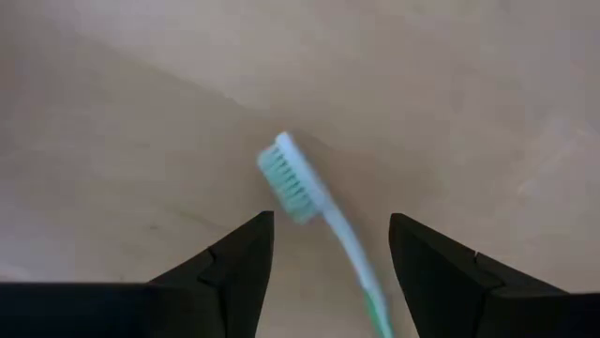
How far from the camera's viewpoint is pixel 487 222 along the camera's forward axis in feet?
0.403

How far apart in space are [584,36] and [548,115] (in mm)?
29

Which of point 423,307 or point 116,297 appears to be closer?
point 116,297

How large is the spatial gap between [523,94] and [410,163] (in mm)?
49

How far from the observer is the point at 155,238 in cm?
12.1

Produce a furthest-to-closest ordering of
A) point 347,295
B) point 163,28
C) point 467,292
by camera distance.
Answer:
point 347,295 > point 163,28 > point 467,292

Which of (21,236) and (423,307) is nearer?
(423,307)

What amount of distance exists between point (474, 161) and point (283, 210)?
0.077 metres

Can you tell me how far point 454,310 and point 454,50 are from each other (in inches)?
3.46

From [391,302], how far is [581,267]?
82mm

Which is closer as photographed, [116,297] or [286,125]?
[116,297]

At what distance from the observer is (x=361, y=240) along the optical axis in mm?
123

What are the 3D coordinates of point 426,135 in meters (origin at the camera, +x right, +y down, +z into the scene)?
(0.047, -0.014, 0.115)

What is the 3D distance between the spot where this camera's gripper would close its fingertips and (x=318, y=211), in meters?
0.011

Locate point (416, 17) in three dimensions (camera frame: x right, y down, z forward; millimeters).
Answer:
(40, -54, 106)

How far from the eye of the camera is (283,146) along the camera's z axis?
0.111 m

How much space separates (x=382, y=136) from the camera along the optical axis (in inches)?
4.51

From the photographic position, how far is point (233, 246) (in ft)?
0.247

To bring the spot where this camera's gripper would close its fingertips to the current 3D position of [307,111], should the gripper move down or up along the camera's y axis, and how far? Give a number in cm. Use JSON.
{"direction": "up", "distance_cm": 4.1}

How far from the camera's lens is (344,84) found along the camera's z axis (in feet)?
0.362

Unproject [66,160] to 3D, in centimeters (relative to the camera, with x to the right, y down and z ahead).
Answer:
(-9.0, -0.5, 11.4)

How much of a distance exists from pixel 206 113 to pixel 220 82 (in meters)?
0.012

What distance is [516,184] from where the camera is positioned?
4.71 inches

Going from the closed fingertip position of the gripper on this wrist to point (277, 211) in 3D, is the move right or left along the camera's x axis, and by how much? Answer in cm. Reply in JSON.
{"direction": "left", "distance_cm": 2.0}

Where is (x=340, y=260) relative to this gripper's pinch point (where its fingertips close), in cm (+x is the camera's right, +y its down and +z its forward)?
(0.6, 1.7, 1.5)

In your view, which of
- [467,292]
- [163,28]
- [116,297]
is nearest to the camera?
[116,297]

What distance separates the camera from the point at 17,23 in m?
0.104
